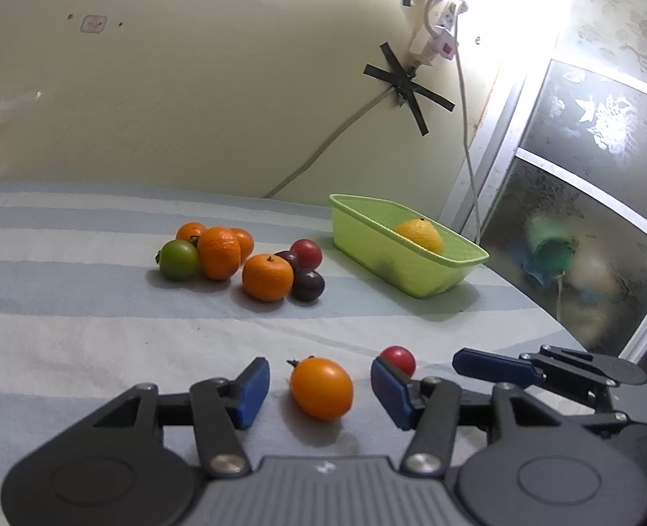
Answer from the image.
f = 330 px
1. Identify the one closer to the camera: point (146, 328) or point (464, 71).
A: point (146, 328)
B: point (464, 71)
A
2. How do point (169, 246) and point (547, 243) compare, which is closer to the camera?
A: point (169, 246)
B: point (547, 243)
A
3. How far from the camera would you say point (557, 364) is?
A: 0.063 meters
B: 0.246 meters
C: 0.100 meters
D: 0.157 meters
D
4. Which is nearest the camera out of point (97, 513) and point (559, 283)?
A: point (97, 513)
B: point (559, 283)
A
